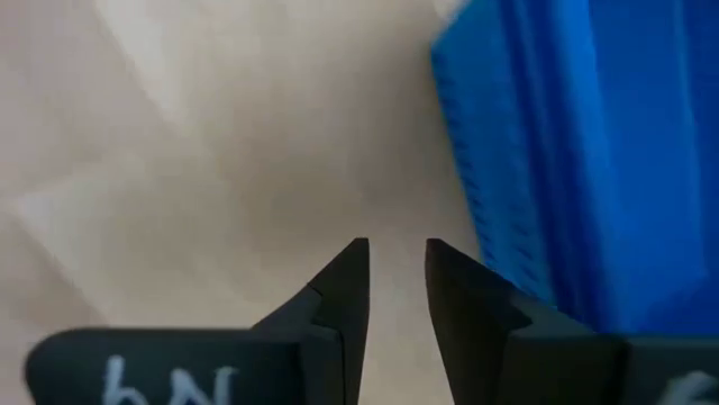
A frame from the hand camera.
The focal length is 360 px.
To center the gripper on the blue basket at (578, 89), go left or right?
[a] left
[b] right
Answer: b
